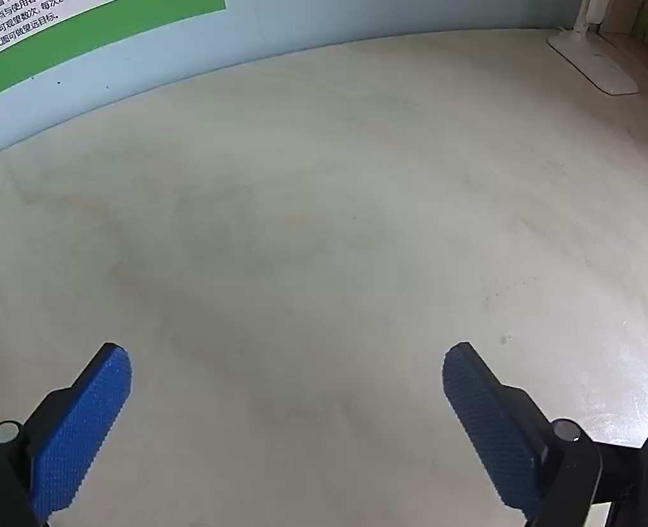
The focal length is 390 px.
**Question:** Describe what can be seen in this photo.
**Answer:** Two black gripper fingers with textured blue pads reach in from the bottom corners over a mostly bare, pale surface. Behind it is a light blue area with a green strip and part of a printed white label at the top left. A white object with a flat base stands in the top right corner.

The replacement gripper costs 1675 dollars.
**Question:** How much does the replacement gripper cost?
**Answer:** The replacement gripper costs 1675 dollars.

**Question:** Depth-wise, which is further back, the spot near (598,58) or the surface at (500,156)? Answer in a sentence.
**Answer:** The more distant is the spot near (598,58).

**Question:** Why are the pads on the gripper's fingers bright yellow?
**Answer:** The pads on the gripper's fingers are blue, not yellow.

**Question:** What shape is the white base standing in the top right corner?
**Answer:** Flat rectangle with rounded corners

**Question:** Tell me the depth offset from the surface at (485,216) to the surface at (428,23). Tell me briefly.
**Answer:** About 0.160 m further away.

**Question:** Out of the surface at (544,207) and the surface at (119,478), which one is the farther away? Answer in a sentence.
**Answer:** The surface at (544,207) lies farther out.

